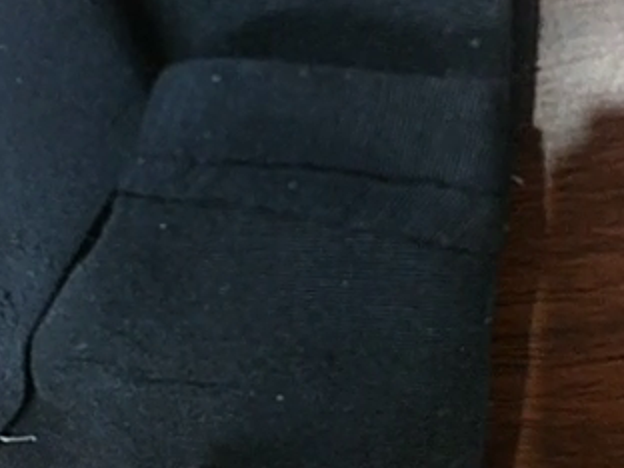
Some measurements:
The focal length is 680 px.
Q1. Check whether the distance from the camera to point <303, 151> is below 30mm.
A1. no

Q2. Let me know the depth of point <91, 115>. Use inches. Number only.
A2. 3.7

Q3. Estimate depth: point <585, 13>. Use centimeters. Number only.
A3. 8.5

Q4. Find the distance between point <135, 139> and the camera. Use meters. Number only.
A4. 0.093

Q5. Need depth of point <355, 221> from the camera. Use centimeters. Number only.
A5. 7.3

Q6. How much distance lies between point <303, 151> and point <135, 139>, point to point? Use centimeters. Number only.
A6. 2.9

